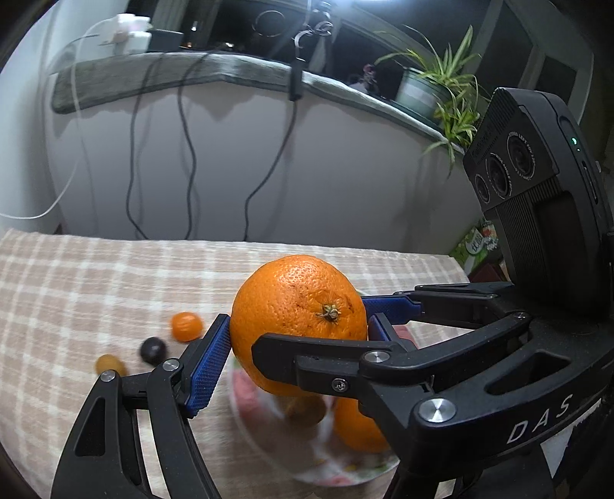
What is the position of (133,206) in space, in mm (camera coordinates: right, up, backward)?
(-323, 93, -361)

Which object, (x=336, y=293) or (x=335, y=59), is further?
(x=335, y=59)

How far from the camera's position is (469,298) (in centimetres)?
9.9

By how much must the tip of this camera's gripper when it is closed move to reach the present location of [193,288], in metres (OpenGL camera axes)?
(-0.105, 0.002, -0.078)

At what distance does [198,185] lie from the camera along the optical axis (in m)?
0.379

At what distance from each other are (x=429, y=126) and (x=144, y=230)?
639 millimetres

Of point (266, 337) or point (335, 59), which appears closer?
point (266, 337)

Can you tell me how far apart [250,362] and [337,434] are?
12.0cm

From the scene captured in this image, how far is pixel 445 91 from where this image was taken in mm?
342

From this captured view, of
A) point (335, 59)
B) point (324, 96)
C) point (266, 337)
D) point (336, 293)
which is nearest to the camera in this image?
point (266, 337)

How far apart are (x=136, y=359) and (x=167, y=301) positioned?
0.209 feet

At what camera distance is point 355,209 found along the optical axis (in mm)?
512

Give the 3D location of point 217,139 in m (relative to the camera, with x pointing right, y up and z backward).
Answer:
(-0.136, 0.185, -0.327)

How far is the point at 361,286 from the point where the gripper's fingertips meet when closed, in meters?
0.172

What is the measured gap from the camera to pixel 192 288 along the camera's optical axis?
8.22 inches

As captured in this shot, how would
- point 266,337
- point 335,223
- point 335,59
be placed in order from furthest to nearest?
point 335,59
point 335,223
point 266,337

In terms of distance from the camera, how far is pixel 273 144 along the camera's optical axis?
359 millimetres

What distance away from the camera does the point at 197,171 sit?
0.358 meters

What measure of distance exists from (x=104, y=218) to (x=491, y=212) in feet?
1.870

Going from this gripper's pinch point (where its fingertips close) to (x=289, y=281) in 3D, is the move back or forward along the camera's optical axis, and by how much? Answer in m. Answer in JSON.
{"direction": "back", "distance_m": 0.031}

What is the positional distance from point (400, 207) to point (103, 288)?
23.30 inches

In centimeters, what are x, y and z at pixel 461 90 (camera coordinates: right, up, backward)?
(33.7, 35.1, -32.3)

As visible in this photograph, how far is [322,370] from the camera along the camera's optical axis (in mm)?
62

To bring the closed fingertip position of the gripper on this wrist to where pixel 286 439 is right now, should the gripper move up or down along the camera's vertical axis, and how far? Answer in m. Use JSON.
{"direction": "down", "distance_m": 0.098}

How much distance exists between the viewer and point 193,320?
0.555 feet

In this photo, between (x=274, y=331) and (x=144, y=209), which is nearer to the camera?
(x=274, y=331)

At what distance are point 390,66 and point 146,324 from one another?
4.165ft
